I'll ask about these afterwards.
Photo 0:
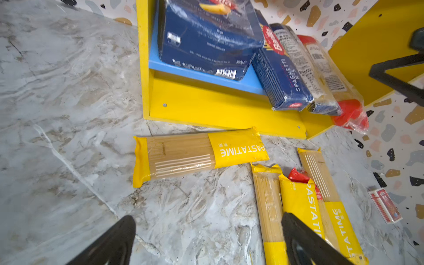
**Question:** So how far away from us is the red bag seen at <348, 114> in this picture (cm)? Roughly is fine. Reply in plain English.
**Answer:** The red bag seen at <348, 114> is at a depth of 30 centimeters.

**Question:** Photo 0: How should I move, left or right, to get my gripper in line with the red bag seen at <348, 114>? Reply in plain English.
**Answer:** With respect to the fingers, the red bag seen at <348, 114> is located on the right.

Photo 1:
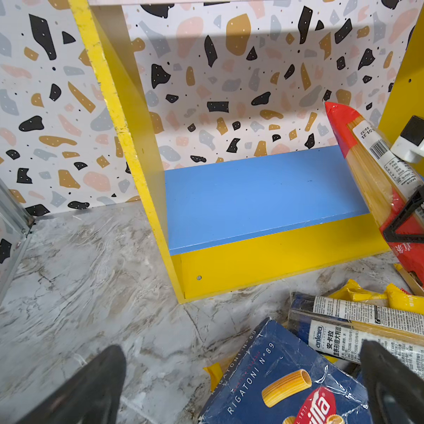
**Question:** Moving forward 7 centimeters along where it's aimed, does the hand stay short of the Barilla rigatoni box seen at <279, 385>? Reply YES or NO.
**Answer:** YES

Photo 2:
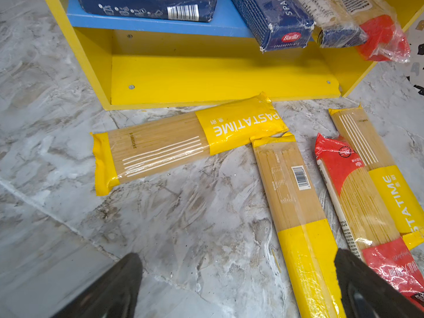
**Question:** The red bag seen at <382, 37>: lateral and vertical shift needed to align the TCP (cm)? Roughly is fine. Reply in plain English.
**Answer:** The planar move that aligns the end effector with the red bag seen at <382, 37> is 21 centimeters to the right and 10 centimeters up.

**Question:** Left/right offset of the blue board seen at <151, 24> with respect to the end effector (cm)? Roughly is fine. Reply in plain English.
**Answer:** To line the gripper up with the blue board seen at <151, 24>, it needs to move 10 centimeters to the left.

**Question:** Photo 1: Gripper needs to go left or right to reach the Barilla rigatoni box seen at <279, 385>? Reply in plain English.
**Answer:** The lateral correction needed for the Barilla rigatoni box seen at <279, 385> is to the right.

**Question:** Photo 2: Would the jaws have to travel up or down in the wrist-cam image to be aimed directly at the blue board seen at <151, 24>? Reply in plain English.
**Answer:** In the gripper's camera frame, the direction toward the blue board seen at <151, 24> is up.

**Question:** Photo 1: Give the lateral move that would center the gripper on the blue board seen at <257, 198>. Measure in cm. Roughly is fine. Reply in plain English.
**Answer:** Taken left-right from the claw, the blue board seen at <257, 198> is located 3 centimeters to the right.

